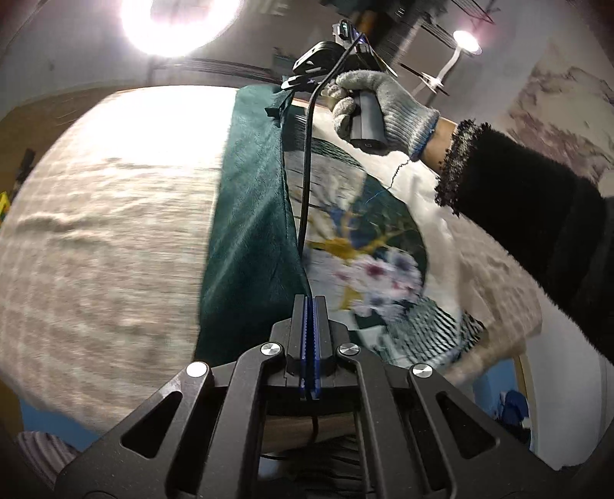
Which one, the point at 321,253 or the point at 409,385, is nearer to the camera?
the point at 409,385

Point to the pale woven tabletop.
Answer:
(99,230)

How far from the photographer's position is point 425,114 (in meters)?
0.184

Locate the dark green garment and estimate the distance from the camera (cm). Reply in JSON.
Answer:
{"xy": [249, 215], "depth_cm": 19.3}

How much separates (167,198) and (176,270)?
0.084 m

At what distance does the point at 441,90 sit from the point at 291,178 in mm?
1177

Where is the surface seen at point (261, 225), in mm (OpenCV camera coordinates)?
(-36, -15, 185)

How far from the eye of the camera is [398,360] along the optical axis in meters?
0.186

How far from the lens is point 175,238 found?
0.183m

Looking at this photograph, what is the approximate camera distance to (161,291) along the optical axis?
6.02 inches

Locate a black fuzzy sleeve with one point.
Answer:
(537, 230)

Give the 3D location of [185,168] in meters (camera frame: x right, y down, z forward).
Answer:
(-0.139, -0.087, 0.236)

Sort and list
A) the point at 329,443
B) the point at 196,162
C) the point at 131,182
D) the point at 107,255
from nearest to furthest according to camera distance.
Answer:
1. the point at 329,443
2. the point at 107,255
3. the point at 131,182
4. the point at 196,162

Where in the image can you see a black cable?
(305, 169)

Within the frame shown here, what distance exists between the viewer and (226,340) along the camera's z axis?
0.478ft

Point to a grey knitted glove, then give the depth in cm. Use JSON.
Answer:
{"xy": [383, 109], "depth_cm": 20.0}

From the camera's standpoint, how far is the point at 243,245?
173 mm

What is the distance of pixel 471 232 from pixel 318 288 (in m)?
0.381

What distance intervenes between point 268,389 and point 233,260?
0.114 metres

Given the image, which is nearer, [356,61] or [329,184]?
[356,61]

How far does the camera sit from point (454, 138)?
17.4 cm

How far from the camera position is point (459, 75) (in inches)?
44.10
